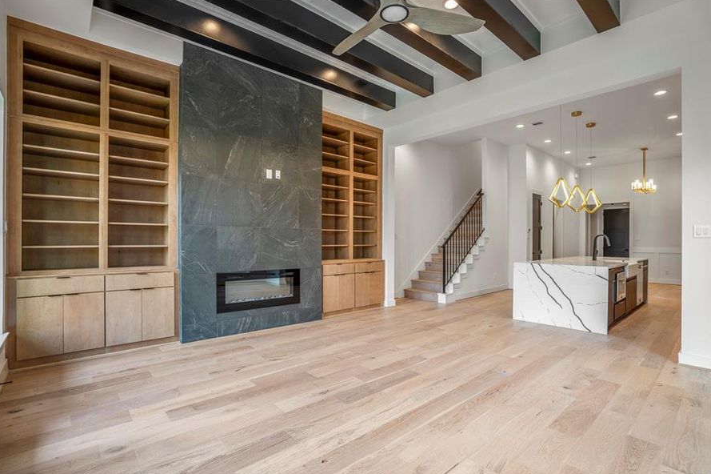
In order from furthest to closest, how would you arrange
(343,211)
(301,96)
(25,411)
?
(343,211)
(301,96)
(25,411)

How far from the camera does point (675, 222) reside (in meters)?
9.14

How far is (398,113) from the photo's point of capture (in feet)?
19.2

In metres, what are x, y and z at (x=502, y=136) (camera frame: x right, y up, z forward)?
(3.18, 2.17, 7.82)

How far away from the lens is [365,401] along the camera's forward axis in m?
2.63

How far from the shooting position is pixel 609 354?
3.75 meters

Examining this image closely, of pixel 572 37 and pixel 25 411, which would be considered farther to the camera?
pixel 572 37

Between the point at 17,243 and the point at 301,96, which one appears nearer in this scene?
the point at 17,243

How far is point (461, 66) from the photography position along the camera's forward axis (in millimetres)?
4295

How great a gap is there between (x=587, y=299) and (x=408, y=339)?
2458 mm

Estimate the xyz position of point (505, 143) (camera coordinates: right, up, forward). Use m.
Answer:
(3.49, 2.18, 8.46)

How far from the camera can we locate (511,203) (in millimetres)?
8687

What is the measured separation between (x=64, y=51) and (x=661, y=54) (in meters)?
5.80

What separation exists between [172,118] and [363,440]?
153 inches

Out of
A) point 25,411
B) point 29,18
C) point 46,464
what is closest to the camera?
point 46,464

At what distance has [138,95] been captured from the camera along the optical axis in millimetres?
4030

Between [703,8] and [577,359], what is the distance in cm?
335

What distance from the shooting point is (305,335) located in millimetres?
4408

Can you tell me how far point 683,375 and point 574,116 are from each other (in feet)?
16.0

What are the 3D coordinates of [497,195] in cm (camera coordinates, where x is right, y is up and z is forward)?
(321, 94, 822)

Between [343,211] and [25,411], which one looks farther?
[343,211]

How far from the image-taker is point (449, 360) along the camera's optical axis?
137 inches

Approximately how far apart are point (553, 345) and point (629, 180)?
841cm
